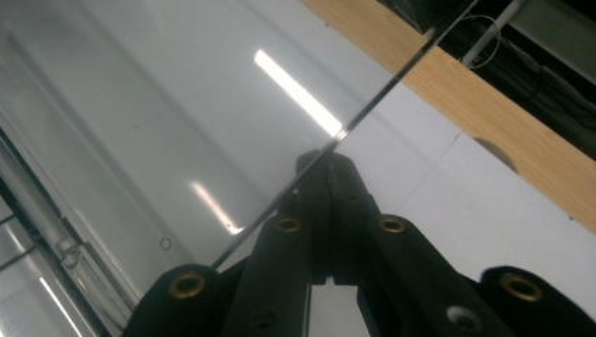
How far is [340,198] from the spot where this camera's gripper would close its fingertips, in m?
0.030

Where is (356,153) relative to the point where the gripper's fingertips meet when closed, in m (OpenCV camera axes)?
(0.024, -0.015, 0.059)

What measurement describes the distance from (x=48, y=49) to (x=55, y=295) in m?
0.130

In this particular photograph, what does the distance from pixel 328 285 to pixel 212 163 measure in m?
0.078

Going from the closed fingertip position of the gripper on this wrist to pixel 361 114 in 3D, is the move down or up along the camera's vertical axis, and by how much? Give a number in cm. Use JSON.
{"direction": "up", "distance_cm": 4.0}

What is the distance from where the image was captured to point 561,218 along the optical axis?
0.584 ft

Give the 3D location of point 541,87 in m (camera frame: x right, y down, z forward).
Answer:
(1.164, -0.384, 1.444)

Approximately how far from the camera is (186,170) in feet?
0.476

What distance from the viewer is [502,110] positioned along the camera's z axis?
0.250m

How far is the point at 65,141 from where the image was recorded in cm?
14.0

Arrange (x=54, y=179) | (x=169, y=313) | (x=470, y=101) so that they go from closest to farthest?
(x=169, y=313)
(x=54, y=179)
(x=470, y=101)

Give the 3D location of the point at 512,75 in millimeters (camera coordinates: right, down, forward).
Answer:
(1025, -446, 1447)

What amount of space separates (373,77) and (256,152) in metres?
0.101

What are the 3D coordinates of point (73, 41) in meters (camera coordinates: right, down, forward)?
(-0.125, -0.071, 0.169)

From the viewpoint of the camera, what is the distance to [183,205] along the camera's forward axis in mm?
137

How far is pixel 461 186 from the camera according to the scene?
0.574ft

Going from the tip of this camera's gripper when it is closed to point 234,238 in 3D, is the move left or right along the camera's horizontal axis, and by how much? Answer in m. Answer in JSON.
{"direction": "left", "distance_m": 0.037}

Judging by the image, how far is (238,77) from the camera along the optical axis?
0.181 meters

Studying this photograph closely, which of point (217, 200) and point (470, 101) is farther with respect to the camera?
point (470, 101)

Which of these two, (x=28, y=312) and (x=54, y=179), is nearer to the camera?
(x=28, y=312)

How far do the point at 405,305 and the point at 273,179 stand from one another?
0.106m

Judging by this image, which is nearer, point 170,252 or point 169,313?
point 169,313

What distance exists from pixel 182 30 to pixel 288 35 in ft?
0.227

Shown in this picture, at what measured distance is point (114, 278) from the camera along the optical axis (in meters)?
0.116

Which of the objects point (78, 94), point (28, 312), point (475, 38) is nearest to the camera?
point (28, 312)

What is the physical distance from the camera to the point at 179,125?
0.157m

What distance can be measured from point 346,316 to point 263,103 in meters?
0.118
